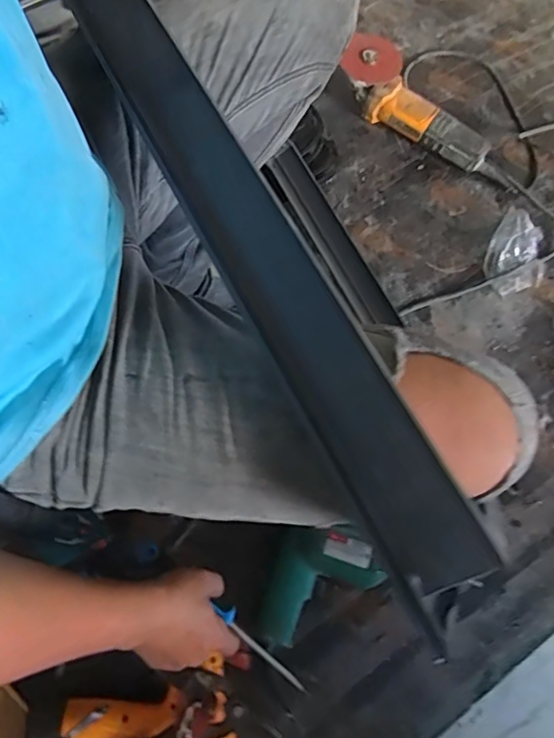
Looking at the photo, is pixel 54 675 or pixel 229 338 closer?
pixel 229 338

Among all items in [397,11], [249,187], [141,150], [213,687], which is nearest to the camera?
[249,187]

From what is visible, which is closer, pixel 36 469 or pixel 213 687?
pixel 36 469

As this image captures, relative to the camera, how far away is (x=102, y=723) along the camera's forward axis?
1.802 feet

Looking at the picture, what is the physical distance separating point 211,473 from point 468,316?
0.605 meters

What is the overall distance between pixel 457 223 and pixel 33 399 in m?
0.752

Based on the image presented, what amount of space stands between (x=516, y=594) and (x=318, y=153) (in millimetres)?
703

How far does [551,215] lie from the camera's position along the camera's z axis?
0.888m

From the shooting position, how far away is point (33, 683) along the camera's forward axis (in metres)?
0.582

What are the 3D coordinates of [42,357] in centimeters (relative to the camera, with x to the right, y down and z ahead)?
(-14.8, -0.7, 31.8)

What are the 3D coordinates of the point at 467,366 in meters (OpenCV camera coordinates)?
(0.120, -0.003, 0.358)

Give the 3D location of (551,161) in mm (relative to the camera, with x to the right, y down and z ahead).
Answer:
(451, -349, 914)

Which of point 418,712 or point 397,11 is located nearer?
point 418,712

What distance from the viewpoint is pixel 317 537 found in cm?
64.3

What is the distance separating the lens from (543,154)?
3.036 ft

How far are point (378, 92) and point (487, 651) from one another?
31.91 inches

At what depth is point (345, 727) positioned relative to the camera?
0.631 meters

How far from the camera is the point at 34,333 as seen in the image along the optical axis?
0.311 m

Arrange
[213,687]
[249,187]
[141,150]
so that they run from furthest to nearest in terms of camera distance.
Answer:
[213,687], [141,150], [249,187]

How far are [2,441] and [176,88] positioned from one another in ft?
0.885

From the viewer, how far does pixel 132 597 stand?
0.412 m

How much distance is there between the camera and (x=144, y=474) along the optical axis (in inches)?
13.80

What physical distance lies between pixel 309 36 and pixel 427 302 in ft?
1.516
